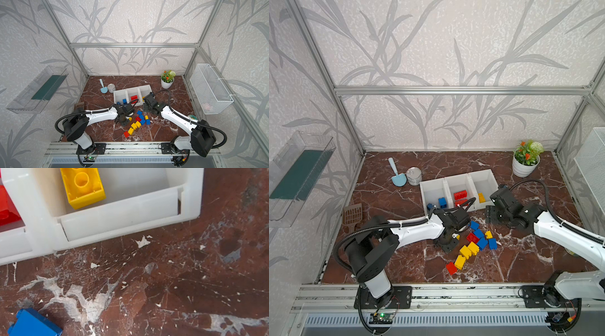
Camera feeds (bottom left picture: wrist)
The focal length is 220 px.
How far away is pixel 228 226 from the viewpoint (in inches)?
8.42

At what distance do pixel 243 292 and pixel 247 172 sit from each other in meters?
0.099

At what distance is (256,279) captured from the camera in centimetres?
20.9

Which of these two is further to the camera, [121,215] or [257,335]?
[257,335]

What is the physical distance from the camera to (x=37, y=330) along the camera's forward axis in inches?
7.38

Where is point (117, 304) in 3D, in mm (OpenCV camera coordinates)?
(-17, 45, 206)

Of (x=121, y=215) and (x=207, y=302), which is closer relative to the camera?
(x=121, y=215)

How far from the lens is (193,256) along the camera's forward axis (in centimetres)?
21.1

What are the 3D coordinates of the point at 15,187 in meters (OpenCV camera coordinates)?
(-0.079, -0.040, 0.139)

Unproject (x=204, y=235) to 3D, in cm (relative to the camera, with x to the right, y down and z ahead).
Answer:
(6.0, -1.4, 21.3)

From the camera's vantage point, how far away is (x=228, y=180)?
0.718 feet

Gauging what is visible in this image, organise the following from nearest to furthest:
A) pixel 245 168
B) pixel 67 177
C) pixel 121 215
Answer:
1. pixel 121 215
2. pixel 67 177
3. pixel 245 168

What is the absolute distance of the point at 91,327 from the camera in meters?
0.204

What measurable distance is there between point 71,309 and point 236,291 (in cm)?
14.7

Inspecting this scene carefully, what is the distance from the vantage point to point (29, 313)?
0.623 ft

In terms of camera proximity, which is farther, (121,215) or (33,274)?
(33,274)

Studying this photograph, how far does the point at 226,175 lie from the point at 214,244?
60 millimetres

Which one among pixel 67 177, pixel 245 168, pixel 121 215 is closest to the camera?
pixel 121 215

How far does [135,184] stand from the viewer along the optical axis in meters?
0.216

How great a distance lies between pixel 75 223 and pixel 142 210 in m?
0.052

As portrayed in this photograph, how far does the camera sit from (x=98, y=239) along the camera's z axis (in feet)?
0.594

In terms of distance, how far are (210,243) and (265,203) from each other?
2.21 inches

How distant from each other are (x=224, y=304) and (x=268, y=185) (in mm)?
106
